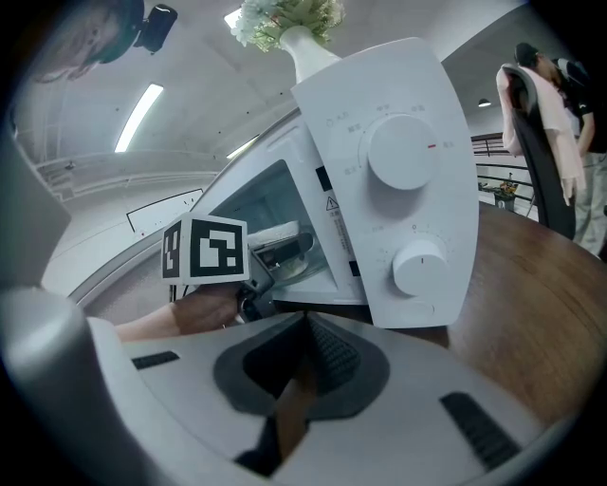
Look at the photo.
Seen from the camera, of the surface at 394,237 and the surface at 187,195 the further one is the surface at 187,195.
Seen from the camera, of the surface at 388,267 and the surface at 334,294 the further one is the surface at 334,294.
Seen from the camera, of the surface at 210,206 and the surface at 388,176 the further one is the surface at 210,206.
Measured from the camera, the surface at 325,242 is 16.0 cm away.
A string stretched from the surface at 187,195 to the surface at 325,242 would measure 253.4 cm.
